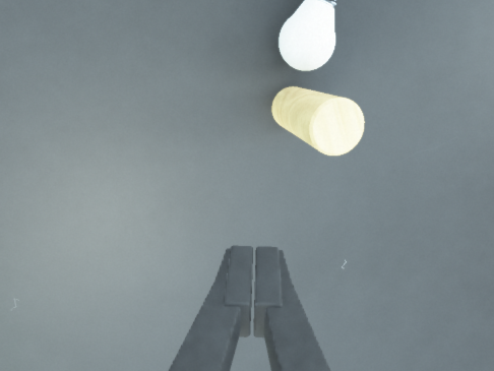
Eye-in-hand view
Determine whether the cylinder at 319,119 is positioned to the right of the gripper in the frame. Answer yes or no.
Yes.
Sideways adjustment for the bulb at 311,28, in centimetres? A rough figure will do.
right 3
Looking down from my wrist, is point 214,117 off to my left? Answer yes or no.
Yes.
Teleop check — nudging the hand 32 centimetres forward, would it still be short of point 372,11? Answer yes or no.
No.
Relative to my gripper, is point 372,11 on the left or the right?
right
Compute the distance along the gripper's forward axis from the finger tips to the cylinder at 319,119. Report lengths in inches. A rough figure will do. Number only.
2
